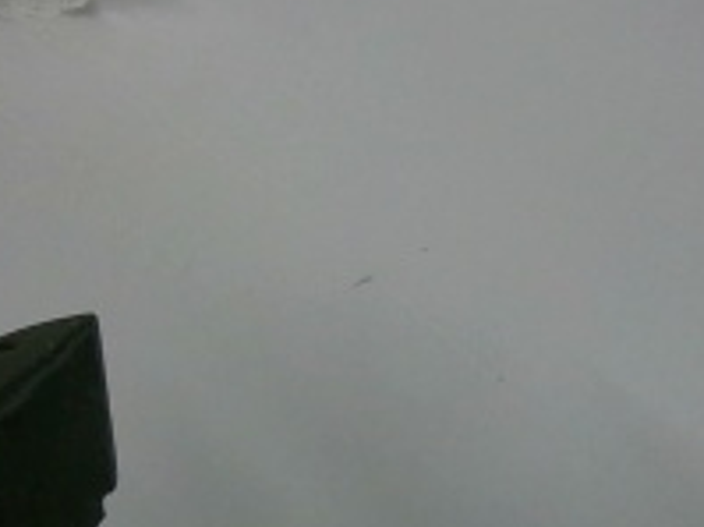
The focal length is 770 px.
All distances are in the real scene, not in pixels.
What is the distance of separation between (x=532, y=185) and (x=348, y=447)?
0.097m

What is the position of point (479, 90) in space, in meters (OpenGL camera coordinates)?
(0.041, 0.055, -0.245)

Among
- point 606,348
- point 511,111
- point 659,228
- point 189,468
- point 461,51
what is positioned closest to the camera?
point 189,468

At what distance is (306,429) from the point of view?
0.161 metres

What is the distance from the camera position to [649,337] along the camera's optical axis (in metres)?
0.177

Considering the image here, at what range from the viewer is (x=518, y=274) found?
19.1 centimetres

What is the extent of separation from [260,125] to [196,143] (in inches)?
0.76

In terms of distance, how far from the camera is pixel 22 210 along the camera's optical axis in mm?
204

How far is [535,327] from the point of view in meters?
0.179

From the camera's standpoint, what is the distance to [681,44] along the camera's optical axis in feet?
0.871

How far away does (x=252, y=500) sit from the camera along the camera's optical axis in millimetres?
150

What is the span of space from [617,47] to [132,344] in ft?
0.626

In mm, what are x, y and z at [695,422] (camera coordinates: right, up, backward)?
(75, -35, -161)

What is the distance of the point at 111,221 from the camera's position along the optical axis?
7.96 inches

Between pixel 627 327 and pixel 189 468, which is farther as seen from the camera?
pixel 627 327

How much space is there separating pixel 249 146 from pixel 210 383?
0.266 feet

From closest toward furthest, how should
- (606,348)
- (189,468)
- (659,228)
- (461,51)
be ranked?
(189,468) < (606,348) < (659,228) < (461,51)

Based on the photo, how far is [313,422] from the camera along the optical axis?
162 mm

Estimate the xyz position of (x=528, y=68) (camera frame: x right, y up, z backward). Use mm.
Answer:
(59, 64, -253)

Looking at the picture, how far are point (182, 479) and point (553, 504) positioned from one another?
74mm

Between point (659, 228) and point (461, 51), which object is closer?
point (659, 228)

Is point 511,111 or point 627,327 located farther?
point 511,111

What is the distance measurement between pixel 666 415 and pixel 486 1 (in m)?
0.177
